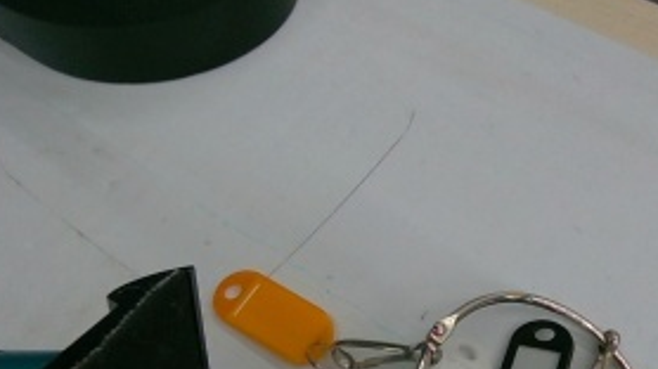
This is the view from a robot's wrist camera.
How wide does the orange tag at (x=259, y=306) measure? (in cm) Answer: 2.0
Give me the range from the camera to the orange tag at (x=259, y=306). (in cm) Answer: 18.4
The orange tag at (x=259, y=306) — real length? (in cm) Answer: 4.6
